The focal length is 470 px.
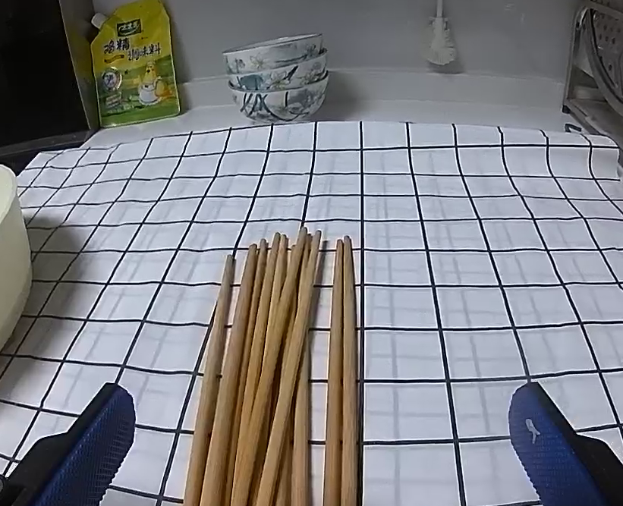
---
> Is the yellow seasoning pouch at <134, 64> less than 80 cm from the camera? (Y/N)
Y
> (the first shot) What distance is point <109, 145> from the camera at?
51.9 cm
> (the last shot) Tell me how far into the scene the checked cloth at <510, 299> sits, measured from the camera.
28.3 cm
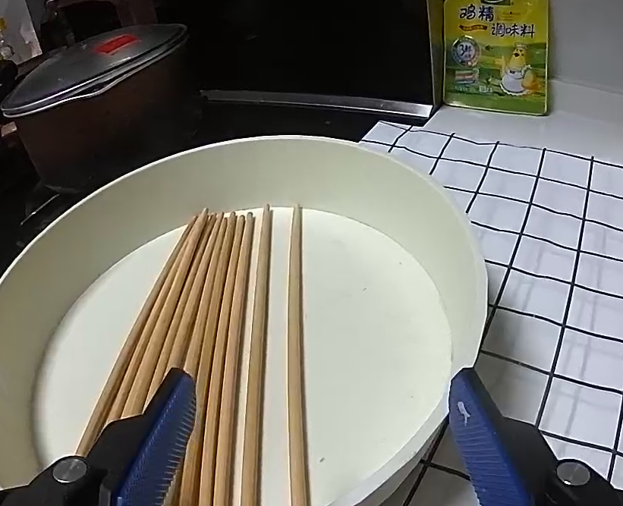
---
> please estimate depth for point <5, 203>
56.4 cm
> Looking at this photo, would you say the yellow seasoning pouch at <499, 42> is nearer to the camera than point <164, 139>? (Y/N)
N
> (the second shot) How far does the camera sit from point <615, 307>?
25.9 cm
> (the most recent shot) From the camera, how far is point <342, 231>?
32.4 cm
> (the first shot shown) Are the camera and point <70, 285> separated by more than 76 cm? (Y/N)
N
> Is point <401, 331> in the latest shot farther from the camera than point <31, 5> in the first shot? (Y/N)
N
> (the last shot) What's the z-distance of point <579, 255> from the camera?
29.9 cm
